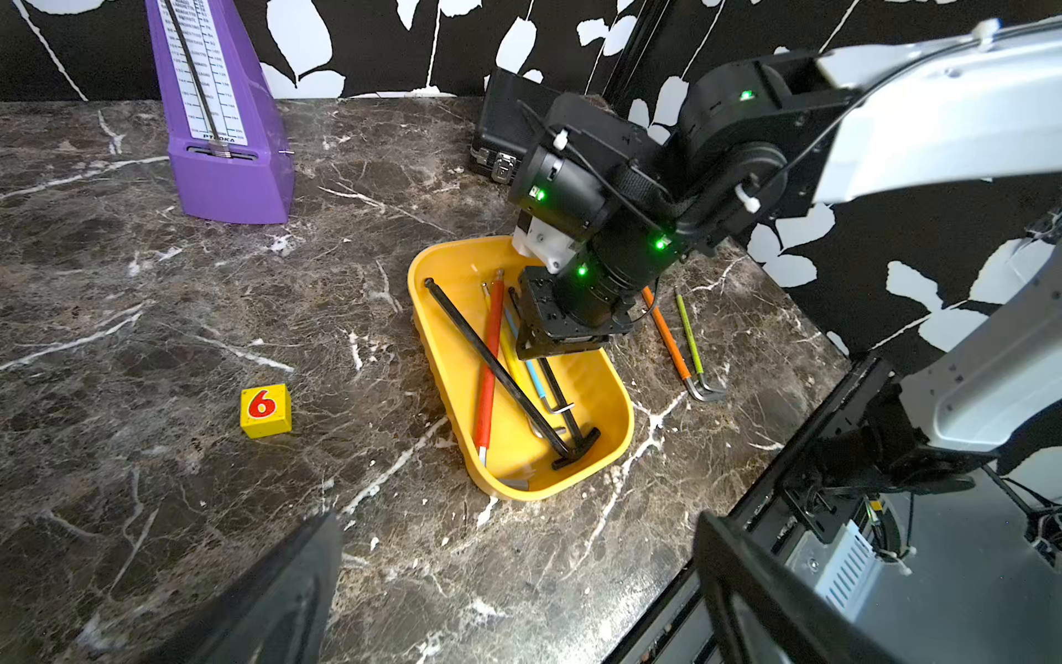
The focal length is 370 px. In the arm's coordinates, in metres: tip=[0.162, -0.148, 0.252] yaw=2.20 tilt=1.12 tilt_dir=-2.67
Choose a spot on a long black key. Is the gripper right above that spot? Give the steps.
Long black key: pixel (459, 320)
Going straight down, the gripper lands at: (424, 584)
Gap right in the picture ≈ 0.000 m
Gap up in the picture ≈ 0.198 m
Picture right, in the arm's axes = (cos(yaw), sin(yaw)) = (cos(2.20), sin(2.20)) = (-0.589, 0.808)
Picture up, in the arm's axes = (-sin(yaw), cos(yaw)) = (-0.808, -0.589)
Move = gap right · picture right + gap up · picture up = 0.000 · (-0.589, 0.808) + 0.198 · (-0.808, -0.589) = (-0.160, -0.117) m
Target = tip + move = (0.162, -0.148) + (-0.160, -0.117) = (0.002, -0.265) m
Length of the move = √((-0.160)² + (-0.117)²) = 0.198 m
Lined up (within 0.02 m)? 0.198 ≥ 0.02, so no
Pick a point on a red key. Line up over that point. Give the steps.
Red key: pixel (487, 415)
Going straight down, the gripper lands at: (424, 584)
Gap right in the picture ≈ 0.037 m
Gap up in the picture ≈ 0.123 m
Picture right, in the arm's axes = (cos(yaw), sin(yaw)) = (cos(2.20), sin(2.20)) = (-0.589, 0.808)
Picture up, in the arm's axes = (-sin(yaw), cos(yaw)) = (-0.808, -0.589)
Move = gap right · picture right + gap up · picture up = 0.037 · (-0.589, 0.808) + 0.123 · (-0.808, -0.589) = (-0.121, -0.043) m
Target = tip + move = (0.162, -0.148) + (-0.121, -0.043) = (0.041, -0.191) m
Length of the move = √((-0.121)² + (-0.043)²) = 0.128 m
Lined up already (within 0.02 m)? 0.128 ≥ 0.02, so no
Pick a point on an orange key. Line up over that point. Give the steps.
Orange key: pixel (667, 340)
Going straight down, the gripper lands at: (424, 584)
Gap right in the picture ≈ 0.272 m
Gap up in the picture ≈ 0.250 m
Picture right, in the arm's axes = (cos(yaw), sin(yaw)) = (cos(2.20), sin(2.20)) = (-0.589, 0.808)
Picture up, in the arm's axes = (-sin(yaw), cos(yaw)) = (-0.808, -0.589)
Move = gap right · picture right + gap up · picture up = 0.272 · (-0.589, 0.808) + 0.250 · (-0.808, -0.589) = (-0.362, 0.073) m
Target = tip + move = (0.162, -0.148) + (-0.362, 0.073) = (-0.200, -0.075) m
Length of the move = √((-0.362)² + 0.073²) = 0.369 m
Lined up already (within 0.02 m)? 0.369 ≥ 0.02, so no
